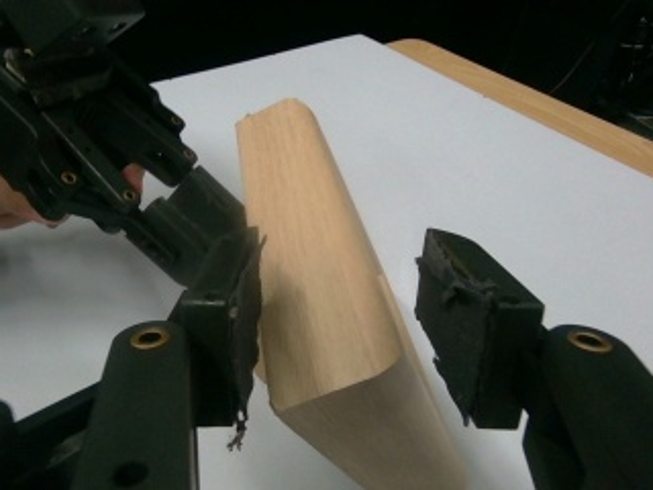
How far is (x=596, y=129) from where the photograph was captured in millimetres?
446

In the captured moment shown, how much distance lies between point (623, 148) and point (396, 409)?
442mm

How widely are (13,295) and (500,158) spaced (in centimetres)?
35.6

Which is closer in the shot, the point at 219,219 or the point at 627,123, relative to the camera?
the point at 219,219

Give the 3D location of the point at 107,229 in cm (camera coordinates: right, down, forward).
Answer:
(-8.8, -0.6, 17.3)

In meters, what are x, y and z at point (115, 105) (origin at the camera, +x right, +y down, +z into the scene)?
(-0.094, -0.063, 0.192)

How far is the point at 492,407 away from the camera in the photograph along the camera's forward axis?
0.077 m

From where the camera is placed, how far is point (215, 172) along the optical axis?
336mm

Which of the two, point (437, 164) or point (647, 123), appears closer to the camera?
point (437, 164)

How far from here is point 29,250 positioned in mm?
270

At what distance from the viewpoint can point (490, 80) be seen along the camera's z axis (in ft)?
1.700

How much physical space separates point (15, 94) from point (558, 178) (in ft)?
1.139

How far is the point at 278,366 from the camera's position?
8.1 cm

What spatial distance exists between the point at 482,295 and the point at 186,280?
5.37 inches

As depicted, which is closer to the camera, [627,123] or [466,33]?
[466,33]

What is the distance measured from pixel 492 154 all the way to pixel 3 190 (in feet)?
1.101

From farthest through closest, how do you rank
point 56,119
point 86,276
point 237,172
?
point 237,172 → point 86,276 → point 56,119

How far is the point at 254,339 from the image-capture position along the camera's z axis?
8.4cm

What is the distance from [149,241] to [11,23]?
90mm

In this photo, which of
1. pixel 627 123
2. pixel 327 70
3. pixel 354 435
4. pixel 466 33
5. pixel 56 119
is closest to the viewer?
pixel 354 435

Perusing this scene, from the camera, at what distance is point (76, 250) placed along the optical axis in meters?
0.271

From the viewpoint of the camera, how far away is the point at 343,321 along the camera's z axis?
97 millimetres

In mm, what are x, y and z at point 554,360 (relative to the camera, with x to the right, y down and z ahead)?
(33, 17, 66)
